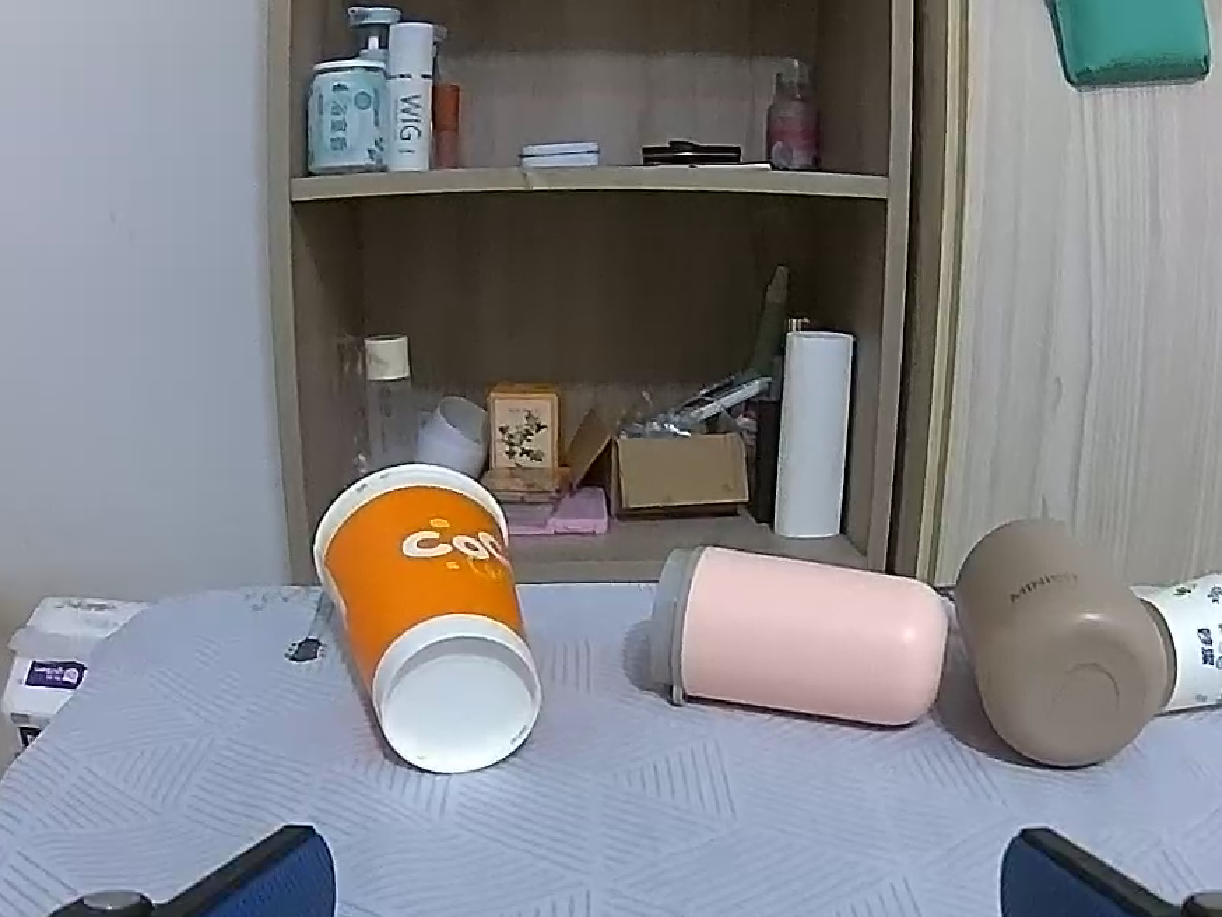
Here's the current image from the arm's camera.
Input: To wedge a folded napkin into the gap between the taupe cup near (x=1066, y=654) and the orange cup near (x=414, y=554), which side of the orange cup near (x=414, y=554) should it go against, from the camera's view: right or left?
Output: right
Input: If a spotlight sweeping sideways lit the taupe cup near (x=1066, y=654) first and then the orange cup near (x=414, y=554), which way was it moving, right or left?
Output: left
